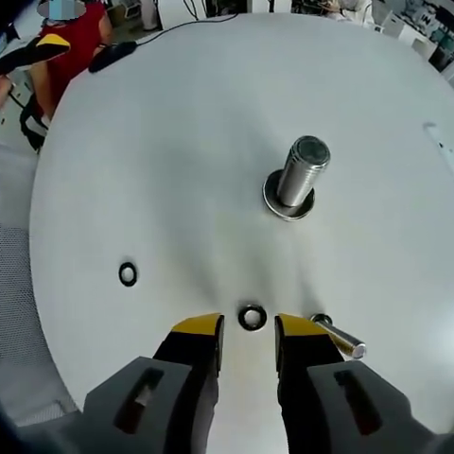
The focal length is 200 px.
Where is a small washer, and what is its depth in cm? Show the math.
Position in the image: (253, 317)
Opposite edges: (237, 317), (267, 317)
Size in pixels = 267 - 237 = 30 px
True size ~ 2.0 cm
Distance from the camera = focal length * true size / size in pixels = 200 * 2.0 / 30 = 13.3 cm
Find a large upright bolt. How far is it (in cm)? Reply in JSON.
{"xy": [298, 176], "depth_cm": 9.3}
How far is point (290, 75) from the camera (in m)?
0.186
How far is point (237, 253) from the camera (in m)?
0.140
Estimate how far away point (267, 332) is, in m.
0.127
